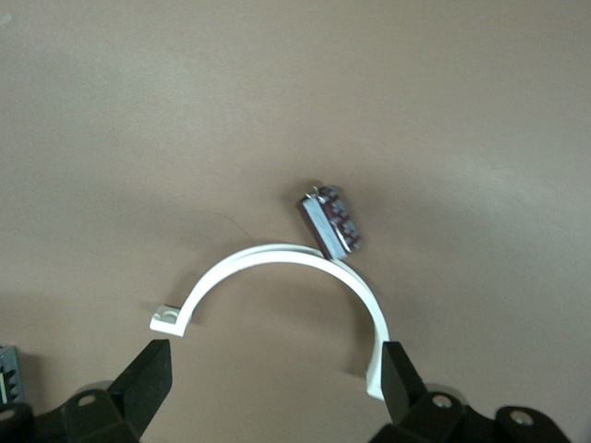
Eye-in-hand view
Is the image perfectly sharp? No, it looks a little soft and grainy.
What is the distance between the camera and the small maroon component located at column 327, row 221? ~0.240 m
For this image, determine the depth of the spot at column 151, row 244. ~0.273 m
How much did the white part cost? Can't tell from a photo.
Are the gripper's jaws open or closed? The jaws are open, with a wide gap between them.
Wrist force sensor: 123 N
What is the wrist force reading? 123 N
